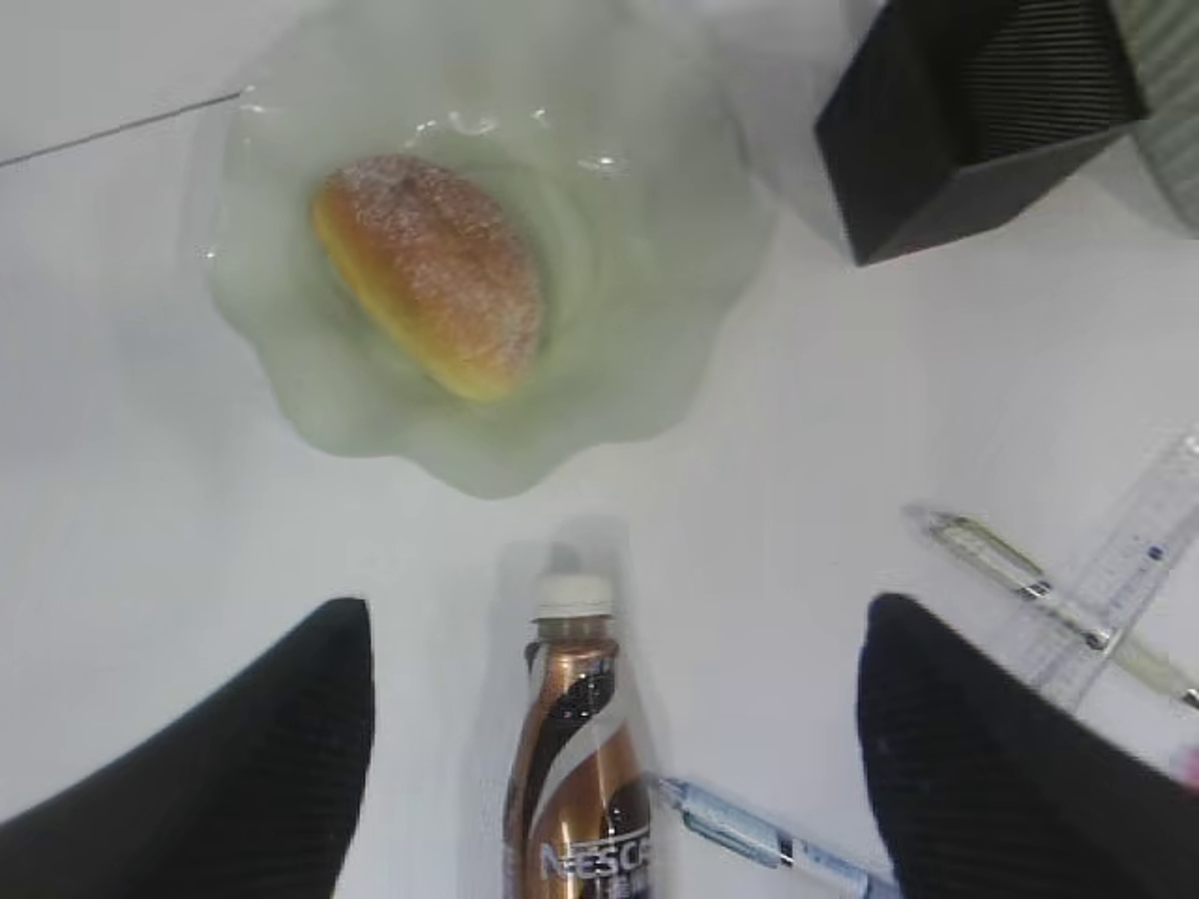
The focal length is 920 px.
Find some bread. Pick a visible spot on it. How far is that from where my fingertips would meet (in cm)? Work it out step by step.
Where the fingertips would meet: pixel (618, 660), depth ≈ 12.0 cm
Bread: pixel (426, 251), depth ≈ 34.9 cm
Ahead = object depth − fingertip depth = 34.9 − 12.0 = 22.9 cm
Right of the fingertips ≈ -6.8 cm
Down from the fingertips ≈ -9.5 cm
Distance = √(ahead² + right² + down²) = √(22.9² + (-6.8)² + (-9.5)²) = 25.7 cm
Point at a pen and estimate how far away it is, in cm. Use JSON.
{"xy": [709, 815], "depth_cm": 37.9}
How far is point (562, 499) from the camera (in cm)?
40.2
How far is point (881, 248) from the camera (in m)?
0.39
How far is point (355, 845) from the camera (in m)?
0.38
